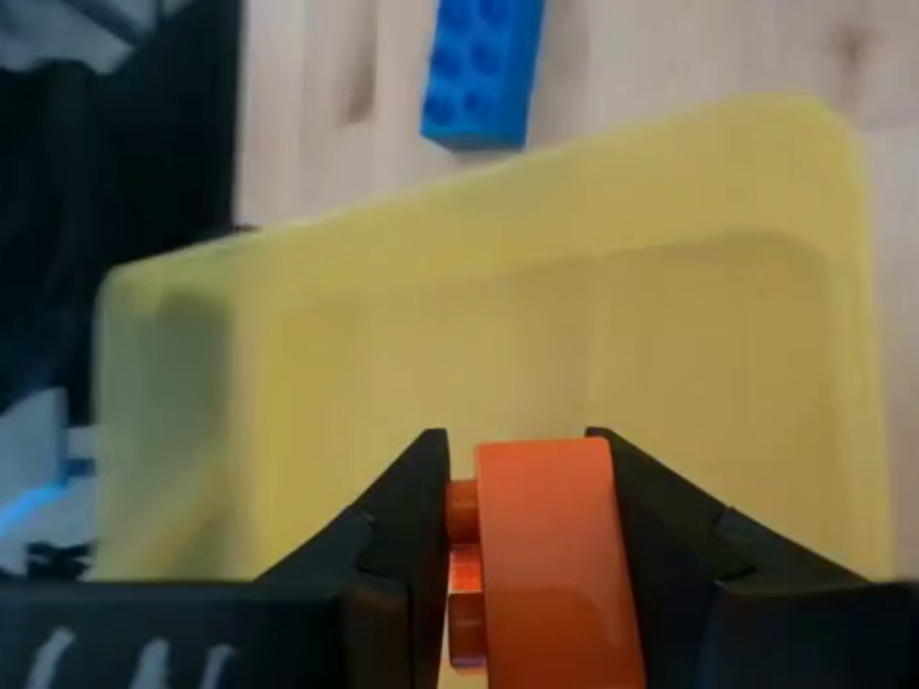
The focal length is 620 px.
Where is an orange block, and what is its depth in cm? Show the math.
Position in the image: (546, 546)
Endpoints: (482, 571), (626, 562)
Span in the image = √((626 - 482)² + (571 - 562)²) = 144 px
Actual span ≈ 1.8 cm
Depth = focal length · actual span / span in the image = 620 · 1.8 / 144 = 7.8 cm
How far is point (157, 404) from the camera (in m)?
0.26
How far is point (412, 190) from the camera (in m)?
0.23
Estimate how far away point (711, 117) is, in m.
0.17
